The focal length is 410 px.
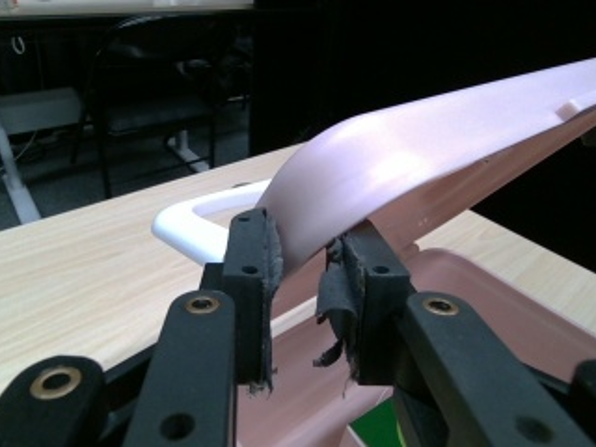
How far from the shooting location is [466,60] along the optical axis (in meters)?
1.012

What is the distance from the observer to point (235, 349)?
7.0 cm

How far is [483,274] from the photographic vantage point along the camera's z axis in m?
0.303

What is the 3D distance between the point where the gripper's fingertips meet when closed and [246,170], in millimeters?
544

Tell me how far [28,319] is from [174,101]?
3.793ft

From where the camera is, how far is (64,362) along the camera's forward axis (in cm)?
5.9

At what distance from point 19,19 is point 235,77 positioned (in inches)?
45.82

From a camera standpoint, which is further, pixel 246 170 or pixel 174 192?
pixel 246 170

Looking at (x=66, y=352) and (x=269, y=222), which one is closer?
(x=269, y=222)

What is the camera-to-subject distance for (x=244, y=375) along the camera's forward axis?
0.261 feet

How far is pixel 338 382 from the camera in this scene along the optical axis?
1.056 ft

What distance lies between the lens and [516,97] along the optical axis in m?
0.163

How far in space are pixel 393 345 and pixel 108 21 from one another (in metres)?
1.227

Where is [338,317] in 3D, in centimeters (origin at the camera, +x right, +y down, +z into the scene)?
(0.8, 1.9, 8.4)

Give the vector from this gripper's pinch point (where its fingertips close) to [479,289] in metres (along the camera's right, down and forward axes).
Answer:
(0.132, 0.047, 0.196)

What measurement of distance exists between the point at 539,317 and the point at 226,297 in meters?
0.277

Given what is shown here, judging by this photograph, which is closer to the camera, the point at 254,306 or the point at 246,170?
the point at 254,306

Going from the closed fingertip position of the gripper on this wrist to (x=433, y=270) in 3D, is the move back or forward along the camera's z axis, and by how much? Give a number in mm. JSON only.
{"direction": "forward", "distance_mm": 209}

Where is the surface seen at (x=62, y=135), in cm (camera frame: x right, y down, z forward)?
(-109.5, -41.1, 178.7)

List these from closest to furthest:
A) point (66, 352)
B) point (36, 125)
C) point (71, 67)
1. point (66, 352)
2. point (36, 125)
3. point (71, 67)

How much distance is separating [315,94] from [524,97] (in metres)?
1.277

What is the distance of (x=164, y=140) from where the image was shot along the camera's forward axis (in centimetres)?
196.8

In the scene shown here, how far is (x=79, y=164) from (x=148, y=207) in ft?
4.699

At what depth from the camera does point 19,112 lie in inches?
53.93

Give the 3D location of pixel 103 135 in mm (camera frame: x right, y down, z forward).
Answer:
(-600, -273, 1198)

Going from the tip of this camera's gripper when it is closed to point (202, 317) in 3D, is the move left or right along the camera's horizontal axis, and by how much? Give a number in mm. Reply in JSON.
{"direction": "left", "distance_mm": 17}

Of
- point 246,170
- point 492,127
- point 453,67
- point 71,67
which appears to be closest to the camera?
point 492,127
